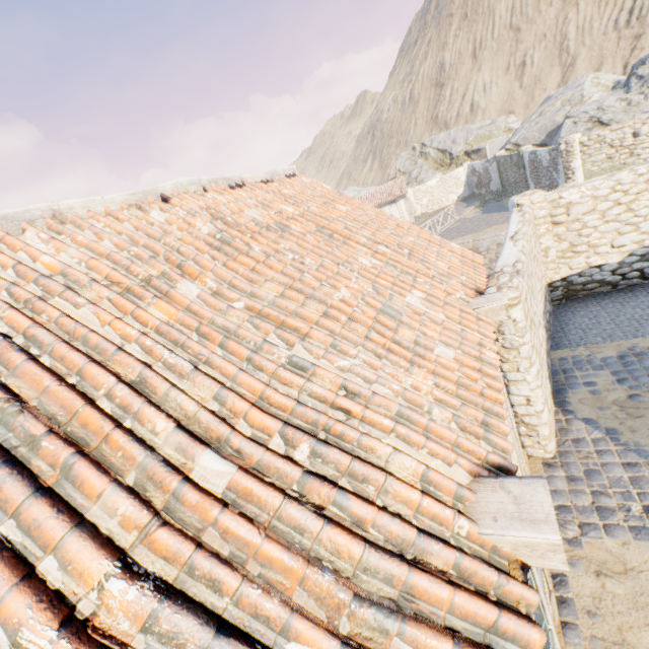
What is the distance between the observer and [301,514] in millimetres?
1546

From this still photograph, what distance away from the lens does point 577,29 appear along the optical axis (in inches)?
1662

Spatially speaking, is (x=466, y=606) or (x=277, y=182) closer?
(x=466, y=606)

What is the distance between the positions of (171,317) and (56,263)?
947 mm

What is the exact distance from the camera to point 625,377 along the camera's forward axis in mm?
6160

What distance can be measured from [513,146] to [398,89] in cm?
6318

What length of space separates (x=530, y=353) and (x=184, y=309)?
474 cm

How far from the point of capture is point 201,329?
2.32 meters

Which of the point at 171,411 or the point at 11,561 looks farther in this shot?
the point at 171,411

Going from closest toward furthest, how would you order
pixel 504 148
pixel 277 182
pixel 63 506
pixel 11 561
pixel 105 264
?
pixel 11 561 → pixel 63 506 → pixel 105 264 → pixel 277 182 → pixel 504 148

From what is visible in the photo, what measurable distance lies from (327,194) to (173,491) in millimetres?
5865

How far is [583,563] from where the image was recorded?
4004mm

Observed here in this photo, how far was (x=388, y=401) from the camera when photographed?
7.68 ft

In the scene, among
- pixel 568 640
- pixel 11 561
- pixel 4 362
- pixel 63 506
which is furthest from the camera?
pixel 568 640

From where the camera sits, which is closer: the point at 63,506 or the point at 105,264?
the point at 63,506

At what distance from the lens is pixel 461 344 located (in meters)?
3.34

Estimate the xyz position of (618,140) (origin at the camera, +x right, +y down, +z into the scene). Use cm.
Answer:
(1341, -841, 1482)

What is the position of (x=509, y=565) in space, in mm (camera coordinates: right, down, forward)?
(1009, 1313, 1770)

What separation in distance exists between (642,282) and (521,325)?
6.88 meters

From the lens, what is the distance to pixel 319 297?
10.5 feet

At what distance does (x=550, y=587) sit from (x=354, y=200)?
663cm

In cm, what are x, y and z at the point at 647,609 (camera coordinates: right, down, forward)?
(344, 304, 346)

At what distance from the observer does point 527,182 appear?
861 inches
